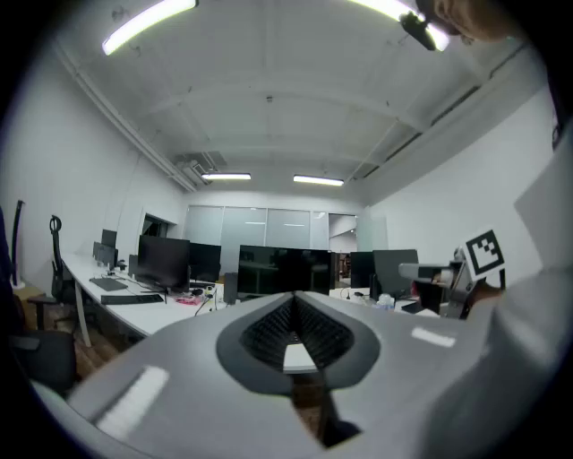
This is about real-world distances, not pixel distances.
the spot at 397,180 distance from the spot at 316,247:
8.4 feet
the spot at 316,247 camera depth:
11.2 feet
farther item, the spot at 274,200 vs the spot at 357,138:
the spot at 274,200
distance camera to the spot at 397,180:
8.2 feet
